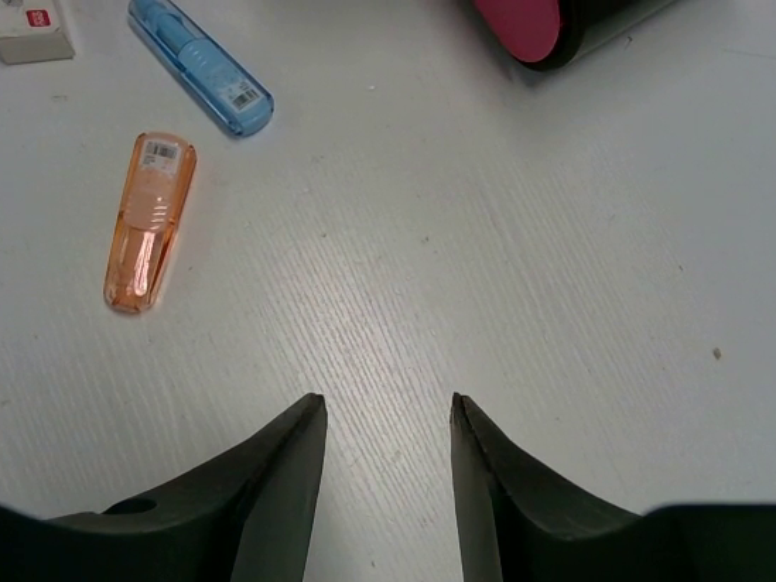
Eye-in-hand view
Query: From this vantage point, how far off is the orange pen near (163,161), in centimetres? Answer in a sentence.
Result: The distance from the camera to the orange pen near (163,161) is 25.5 centimetres.
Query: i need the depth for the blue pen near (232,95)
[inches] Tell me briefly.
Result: The depth of the blue pen near (232,95) is 10.5 inches.
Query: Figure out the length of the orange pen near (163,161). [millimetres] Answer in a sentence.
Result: Measured end to end, the orange pen near (163,161) is approximately 86 millimetres.
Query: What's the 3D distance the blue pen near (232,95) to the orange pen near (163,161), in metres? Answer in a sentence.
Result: In the real scene, the blue pen near (232,95) and the orange pen near (163,161) are separated by 0.048 metres, point to point.
